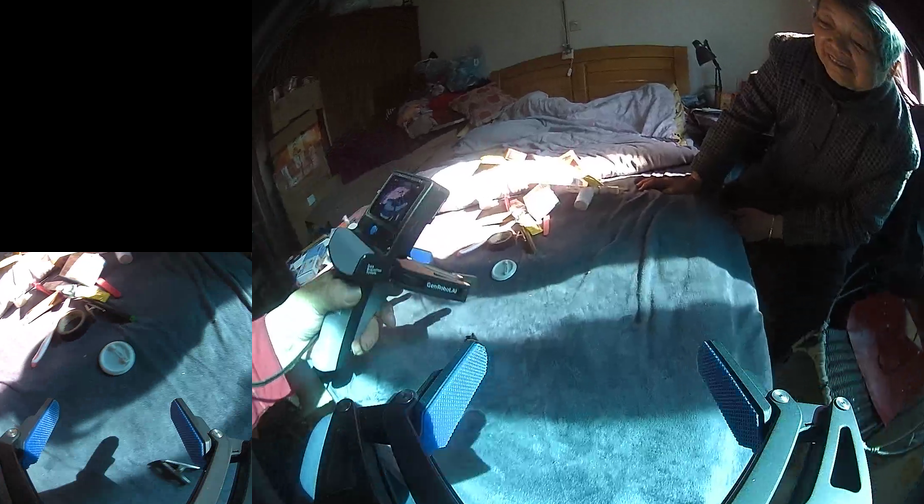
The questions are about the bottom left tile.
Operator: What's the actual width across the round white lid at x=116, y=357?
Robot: 1.8 inches
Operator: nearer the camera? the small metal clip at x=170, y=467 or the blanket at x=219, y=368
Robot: the small metal clip
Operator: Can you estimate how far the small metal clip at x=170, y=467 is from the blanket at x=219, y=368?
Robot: 4.9 inches
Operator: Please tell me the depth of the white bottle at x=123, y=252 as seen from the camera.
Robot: 10.6 inches
